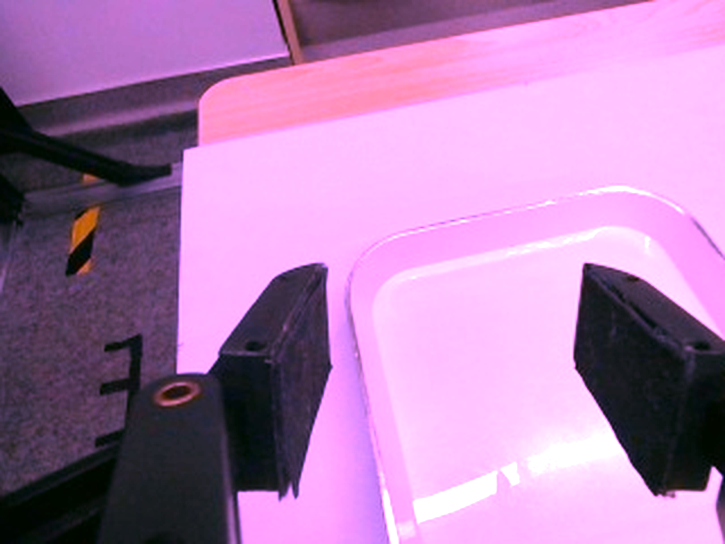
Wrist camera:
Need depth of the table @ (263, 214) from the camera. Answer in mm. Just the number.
251

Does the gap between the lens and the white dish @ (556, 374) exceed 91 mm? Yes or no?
yes

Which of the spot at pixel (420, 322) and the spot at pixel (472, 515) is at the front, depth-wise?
spot at pixel (472, 515)

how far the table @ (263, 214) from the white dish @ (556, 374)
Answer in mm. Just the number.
156

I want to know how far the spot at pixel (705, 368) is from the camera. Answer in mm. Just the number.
65

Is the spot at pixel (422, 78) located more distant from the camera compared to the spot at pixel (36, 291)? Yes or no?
no

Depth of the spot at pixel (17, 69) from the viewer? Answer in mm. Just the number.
1195

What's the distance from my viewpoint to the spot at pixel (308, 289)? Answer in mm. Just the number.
92

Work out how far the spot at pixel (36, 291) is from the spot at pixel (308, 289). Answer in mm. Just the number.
1185

